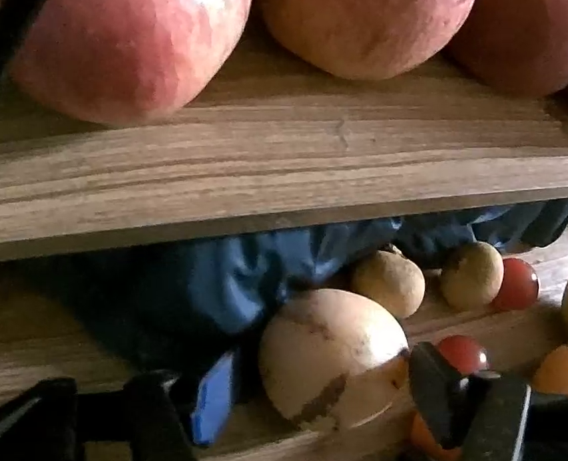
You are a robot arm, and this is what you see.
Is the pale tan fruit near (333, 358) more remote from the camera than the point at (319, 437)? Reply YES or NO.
NO

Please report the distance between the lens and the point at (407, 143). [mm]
152mm

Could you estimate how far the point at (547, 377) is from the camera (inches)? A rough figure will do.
7in

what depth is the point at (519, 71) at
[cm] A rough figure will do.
16cm

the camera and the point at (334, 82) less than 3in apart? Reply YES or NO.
NO

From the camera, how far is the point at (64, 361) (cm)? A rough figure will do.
16cm

